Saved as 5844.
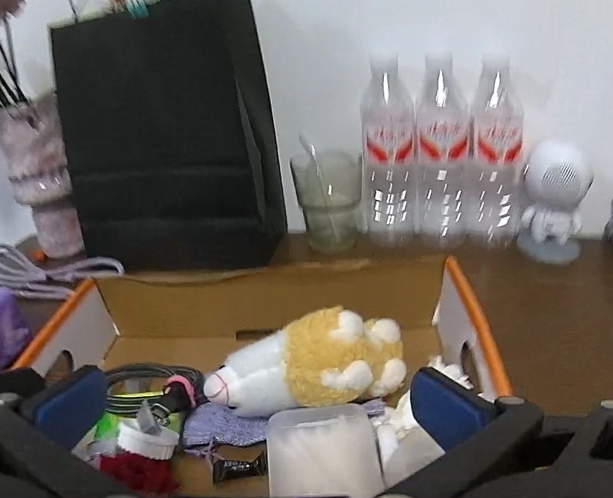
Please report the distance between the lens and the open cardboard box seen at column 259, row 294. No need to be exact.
approximately 40 cm
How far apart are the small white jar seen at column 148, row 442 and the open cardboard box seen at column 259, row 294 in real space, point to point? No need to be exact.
approximately 17 cm
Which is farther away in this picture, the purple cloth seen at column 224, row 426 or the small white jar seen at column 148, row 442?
the purple cloth
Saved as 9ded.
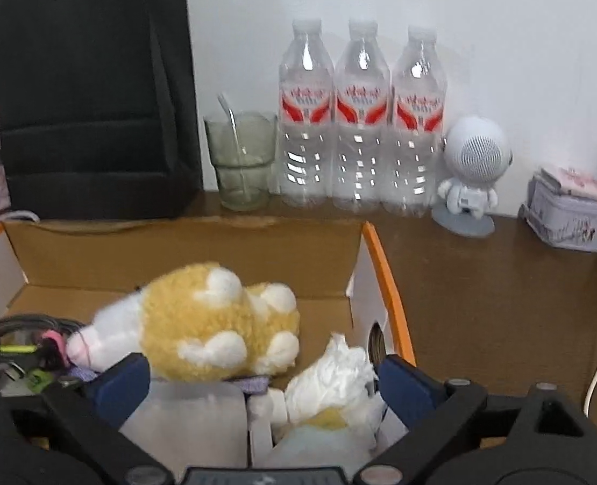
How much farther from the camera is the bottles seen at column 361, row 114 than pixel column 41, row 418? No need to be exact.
approximately 35 cm
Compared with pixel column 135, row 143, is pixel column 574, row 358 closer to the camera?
yes
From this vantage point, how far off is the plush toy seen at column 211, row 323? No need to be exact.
approximately 18 cm
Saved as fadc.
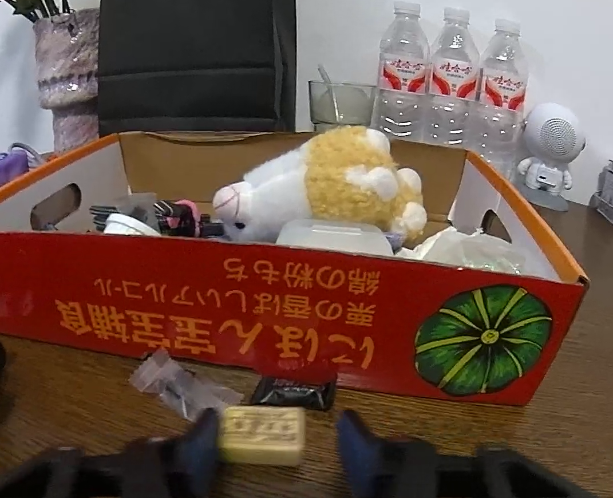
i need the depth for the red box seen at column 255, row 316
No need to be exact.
approximately 17 cm
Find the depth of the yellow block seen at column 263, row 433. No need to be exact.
approximately 15 cm
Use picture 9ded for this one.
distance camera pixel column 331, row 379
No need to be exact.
approximately 21 cm
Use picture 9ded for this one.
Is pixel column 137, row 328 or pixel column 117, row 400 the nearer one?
pixel column 117, row 400
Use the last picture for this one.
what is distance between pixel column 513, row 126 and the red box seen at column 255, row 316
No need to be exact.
approximately 46 cm
